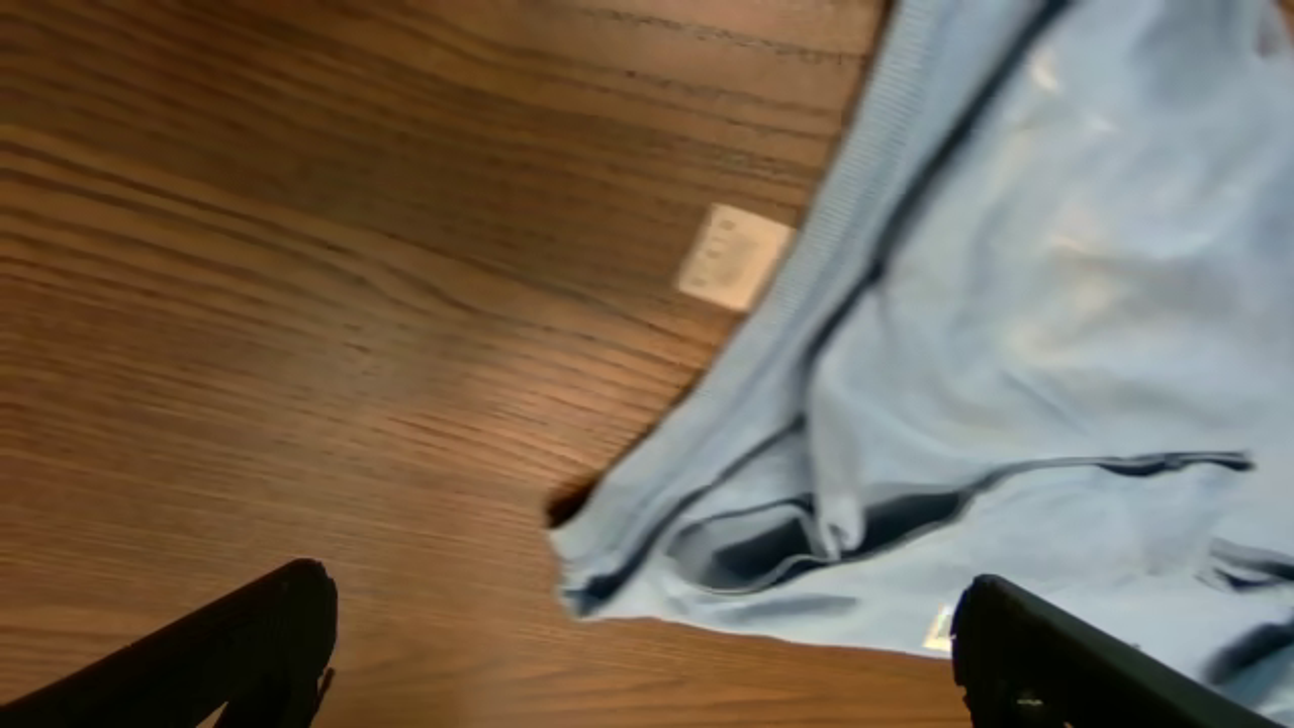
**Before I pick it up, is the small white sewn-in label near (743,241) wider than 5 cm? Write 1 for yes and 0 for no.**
0

